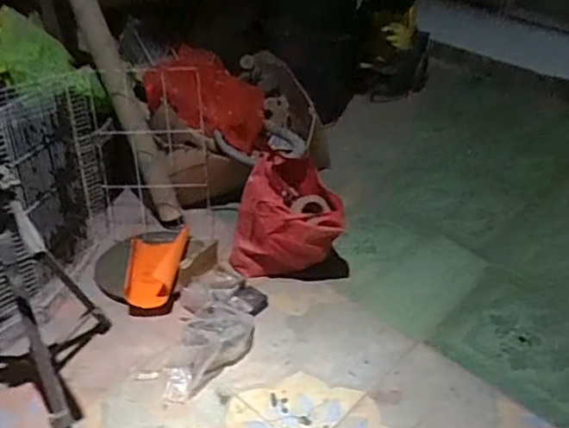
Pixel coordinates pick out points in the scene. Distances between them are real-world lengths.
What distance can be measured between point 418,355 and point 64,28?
126.1cm

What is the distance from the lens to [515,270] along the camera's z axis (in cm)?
154.0

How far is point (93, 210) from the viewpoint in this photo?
1.530 metres

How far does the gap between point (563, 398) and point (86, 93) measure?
1309mm

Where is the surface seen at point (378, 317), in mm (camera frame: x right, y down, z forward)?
(225, 248, 1407)

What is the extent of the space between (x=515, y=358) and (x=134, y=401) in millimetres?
853

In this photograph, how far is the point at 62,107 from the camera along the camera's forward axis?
4.549ft

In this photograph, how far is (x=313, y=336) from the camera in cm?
136.2

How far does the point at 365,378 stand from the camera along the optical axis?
1276 millimetres

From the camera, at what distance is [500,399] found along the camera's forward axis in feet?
4.029

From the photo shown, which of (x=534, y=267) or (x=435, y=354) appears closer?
(x=435, y=354)

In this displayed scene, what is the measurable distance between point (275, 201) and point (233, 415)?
49.2 cm

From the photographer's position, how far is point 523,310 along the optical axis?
1.446 meters

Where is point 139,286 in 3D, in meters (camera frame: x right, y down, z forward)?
(-0.339, 0.168, 1.366)

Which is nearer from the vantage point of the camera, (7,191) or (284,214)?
(7,191)

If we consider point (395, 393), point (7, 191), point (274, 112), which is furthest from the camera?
point (274, 112)

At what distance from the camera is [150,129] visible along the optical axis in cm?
155.5

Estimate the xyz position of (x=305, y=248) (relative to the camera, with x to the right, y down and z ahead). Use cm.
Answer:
(5.2, 8.5, 142.8)

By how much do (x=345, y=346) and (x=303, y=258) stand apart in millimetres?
243

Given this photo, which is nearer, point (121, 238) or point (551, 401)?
point (551, 401)

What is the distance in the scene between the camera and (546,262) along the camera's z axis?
1.560 m

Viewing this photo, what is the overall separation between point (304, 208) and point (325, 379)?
1.321 feet

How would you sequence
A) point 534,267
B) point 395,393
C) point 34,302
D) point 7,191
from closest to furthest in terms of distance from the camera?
point 7,191
point 395,393
point 34,302
point 534,267
